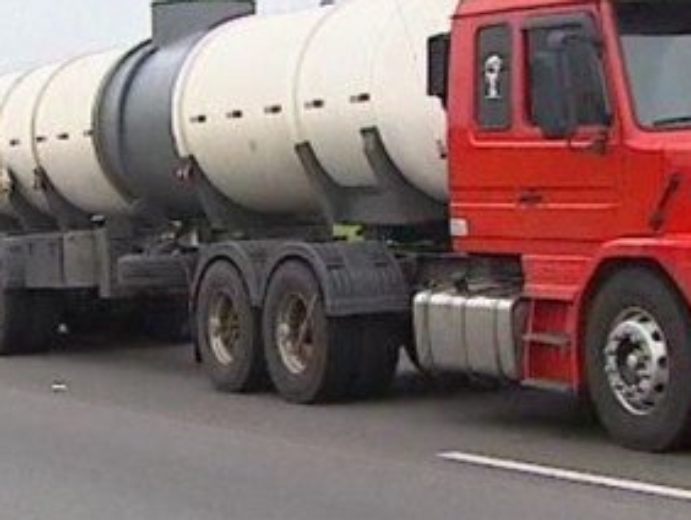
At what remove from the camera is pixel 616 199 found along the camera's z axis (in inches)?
465

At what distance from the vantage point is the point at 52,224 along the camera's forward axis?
21.1 metres

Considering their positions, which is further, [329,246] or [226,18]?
[226,18]

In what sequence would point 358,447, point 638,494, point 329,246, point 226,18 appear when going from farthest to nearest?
point 226,18 → point 329,246 → point 358,447 → point 638,494

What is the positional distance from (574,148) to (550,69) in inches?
20.7

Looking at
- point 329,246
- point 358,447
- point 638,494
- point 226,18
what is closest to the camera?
point 638,494

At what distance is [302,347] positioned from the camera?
14946mm

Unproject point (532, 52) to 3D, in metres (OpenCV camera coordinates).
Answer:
(1.17, -1.30, 12.45)

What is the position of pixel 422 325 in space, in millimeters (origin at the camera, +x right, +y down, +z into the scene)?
(533, 449, 13851)

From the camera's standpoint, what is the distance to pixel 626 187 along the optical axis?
38.4ft

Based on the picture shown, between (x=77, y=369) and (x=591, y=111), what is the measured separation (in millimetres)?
8217

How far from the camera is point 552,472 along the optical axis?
11.1 meters

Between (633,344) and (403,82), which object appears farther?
(403,82)

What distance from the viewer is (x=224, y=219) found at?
17.4 m

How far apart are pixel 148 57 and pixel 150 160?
1161 millimetres

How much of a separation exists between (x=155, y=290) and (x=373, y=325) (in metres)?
4.87

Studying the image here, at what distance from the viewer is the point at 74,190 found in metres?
19.8

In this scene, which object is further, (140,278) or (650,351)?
(140,278)

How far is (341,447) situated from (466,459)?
1.03m

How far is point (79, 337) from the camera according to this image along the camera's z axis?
2241 cm

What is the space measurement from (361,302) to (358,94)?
160cm

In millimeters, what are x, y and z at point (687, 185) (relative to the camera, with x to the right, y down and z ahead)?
(1918, -425, 11289)

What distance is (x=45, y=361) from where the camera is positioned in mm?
19823
